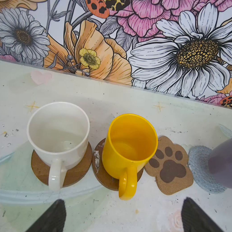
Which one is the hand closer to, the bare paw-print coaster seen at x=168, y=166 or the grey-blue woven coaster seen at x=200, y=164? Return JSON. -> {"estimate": "bare paw-print coaster"}
